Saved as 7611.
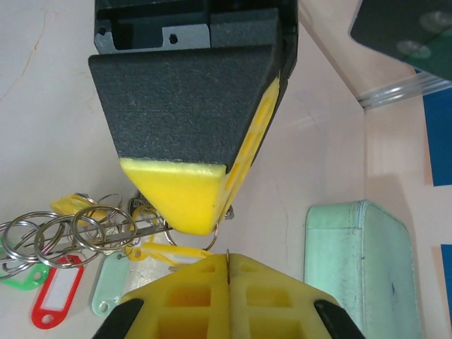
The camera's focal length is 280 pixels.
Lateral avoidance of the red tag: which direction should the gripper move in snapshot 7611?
right
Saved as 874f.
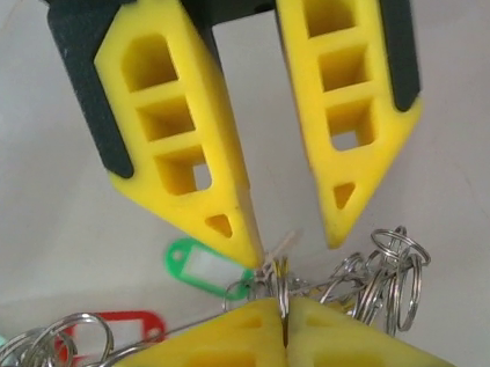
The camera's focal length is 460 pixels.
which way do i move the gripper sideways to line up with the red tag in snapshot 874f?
left
